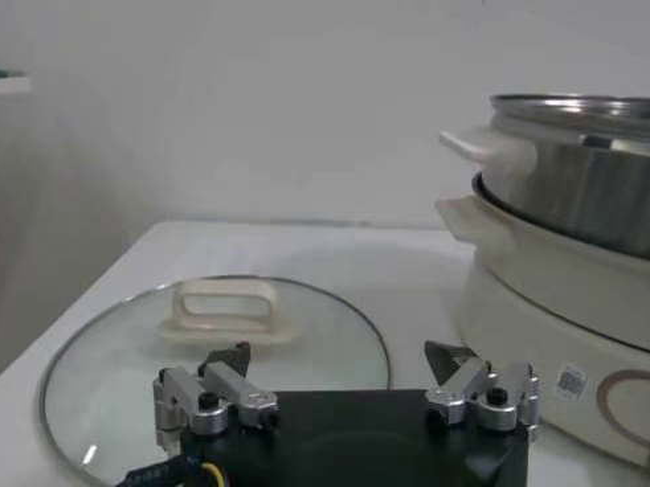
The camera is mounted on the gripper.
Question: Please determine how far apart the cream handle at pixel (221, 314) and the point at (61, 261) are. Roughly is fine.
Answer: 51 centimetres

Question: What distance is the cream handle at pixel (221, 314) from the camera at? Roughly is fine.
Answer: 36 centimetres

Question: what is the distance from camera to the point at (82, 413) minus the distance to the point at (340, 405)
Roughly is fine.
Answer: 15 centimetres

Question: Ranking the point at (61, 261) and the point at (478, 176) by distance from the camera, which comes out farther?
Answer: The point at (61, 261)

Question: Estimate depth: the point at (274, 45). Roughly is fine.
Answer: 60 centimetres

